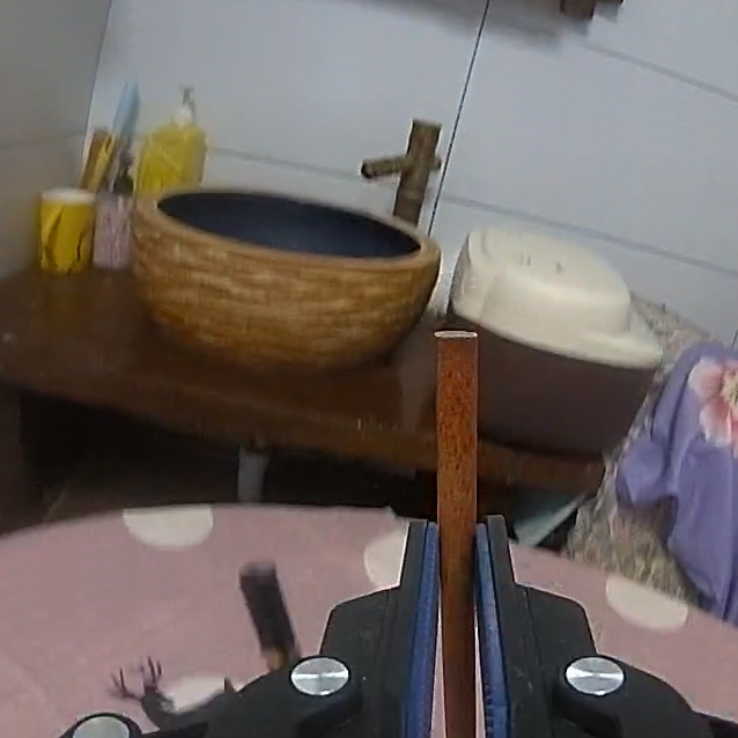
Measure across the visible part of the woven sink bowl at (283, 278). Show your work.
Actual size ~ 34.1 cm
Edges: (129, 258), (425, 311)
Apparent size = sqrt((425 - 129)**2 + (311 - 258)**2) = 301 px
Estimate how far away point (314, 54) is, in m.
0.99
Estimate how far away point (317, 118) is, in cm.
102.9
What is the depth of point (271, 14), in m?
0.96
